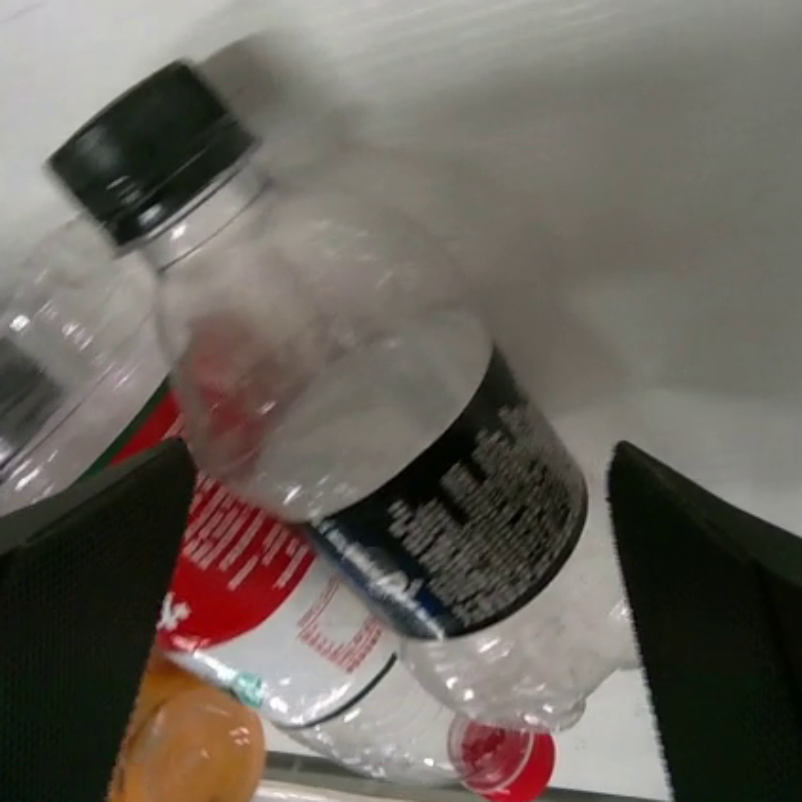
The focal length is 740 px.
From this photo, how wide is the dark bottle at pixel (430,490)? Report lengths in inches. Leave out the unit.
2.2
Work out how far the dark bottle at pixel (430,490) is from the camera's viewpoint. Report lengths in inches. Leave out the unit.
5.1
